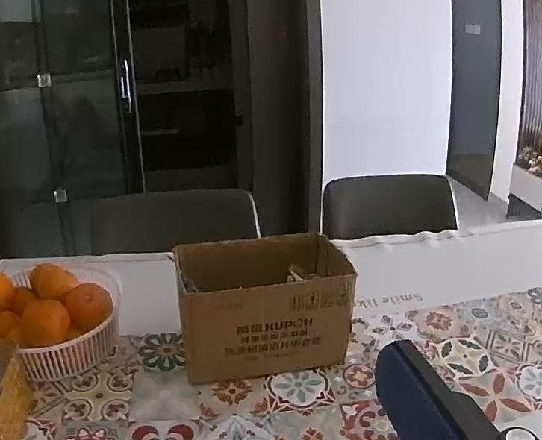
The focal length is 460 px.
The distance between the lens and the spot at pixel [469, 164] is 358 cm.
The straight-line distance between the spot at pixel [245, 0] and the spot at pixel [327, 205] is 111 cm.
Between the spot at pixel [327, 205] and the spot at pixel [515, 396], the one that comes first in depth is the spot at pixel [515, 396].
